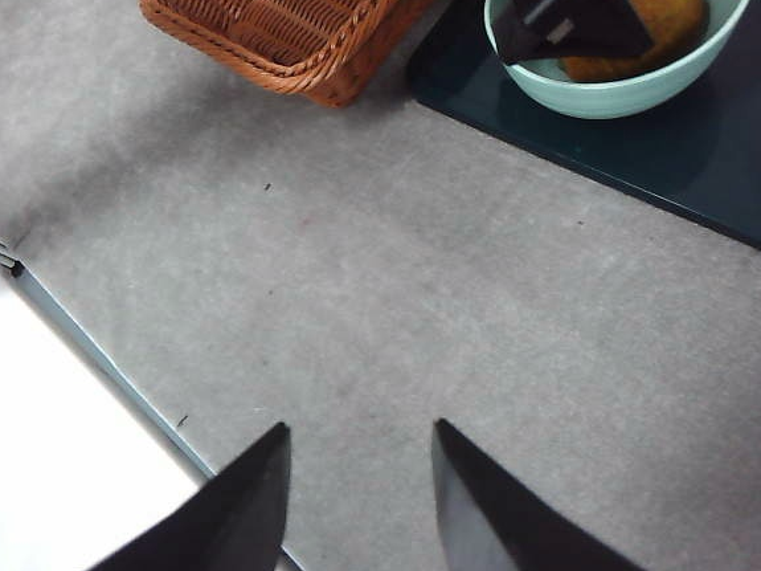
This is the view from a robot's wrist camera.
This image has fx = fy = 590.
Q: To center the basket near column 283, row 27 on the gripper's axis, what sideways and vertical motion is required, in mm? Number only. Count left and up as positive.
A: (+54, +97)
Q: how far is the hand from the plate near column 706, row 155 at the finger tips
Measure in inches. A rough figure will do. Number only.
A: 10
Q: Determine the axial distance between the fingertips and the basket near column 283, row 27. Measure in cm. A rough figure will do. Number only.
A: 37
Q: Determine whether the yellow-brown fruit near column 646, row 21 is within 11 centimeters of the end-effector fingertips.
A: nope
